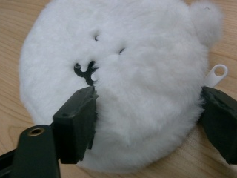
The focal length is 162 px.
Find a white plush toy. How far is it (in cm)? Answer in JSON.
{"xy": [118, 74], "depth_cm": 8.4}
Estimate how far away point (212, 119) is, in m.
0.078
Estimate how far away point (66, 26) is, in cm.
10.6
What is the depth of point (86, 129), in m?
0.072
